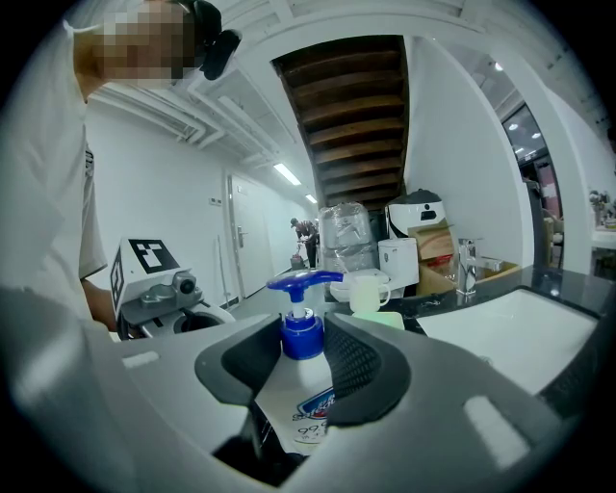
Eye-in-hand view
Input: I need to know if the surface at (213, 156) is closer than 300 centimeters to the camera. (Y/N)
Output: Y
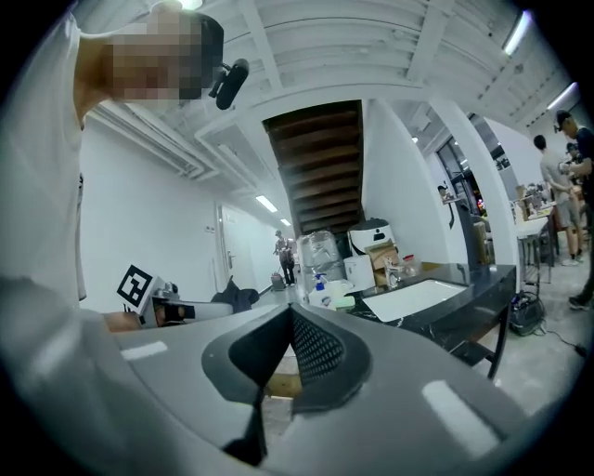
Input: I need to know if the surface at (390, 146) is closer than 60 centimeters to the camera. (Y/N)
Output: N
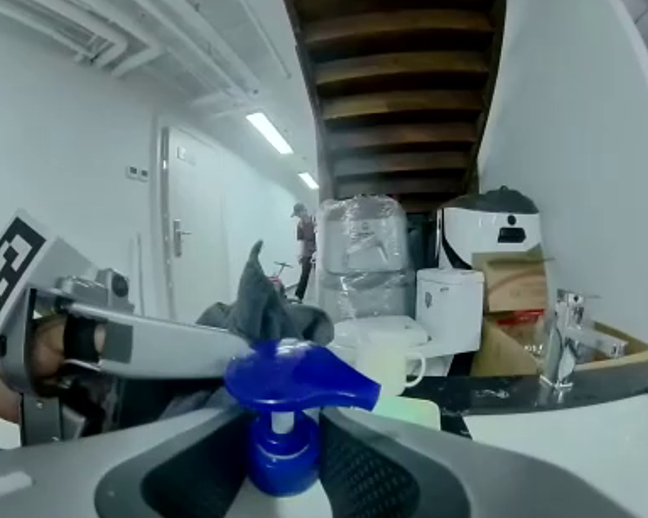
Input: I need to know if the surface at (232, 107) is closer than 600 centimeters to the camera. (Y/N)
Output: Y
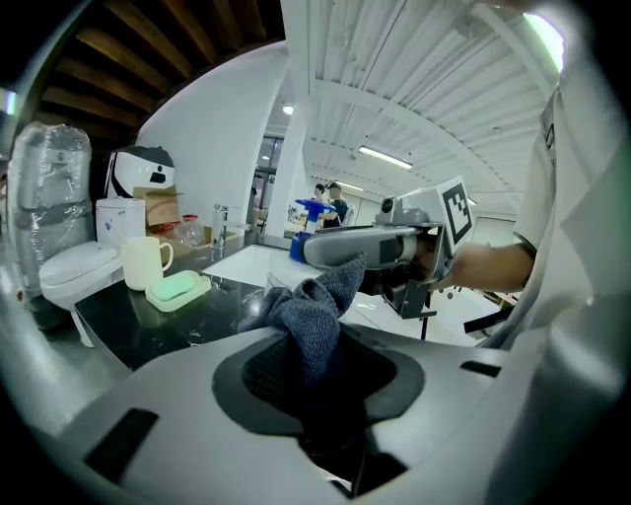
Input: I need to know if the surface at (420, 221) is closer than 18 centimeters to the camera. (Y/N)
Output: Y
